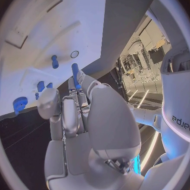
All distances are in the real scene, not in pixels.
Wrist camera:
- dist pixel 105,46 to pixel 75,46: 4.5 inches
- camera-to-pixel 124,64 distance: 97.3 inches
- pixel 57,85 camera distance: 8.6 inches
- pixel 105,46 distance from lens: 6.9 inches
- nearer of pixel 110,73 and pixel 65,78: Pixel 65,78
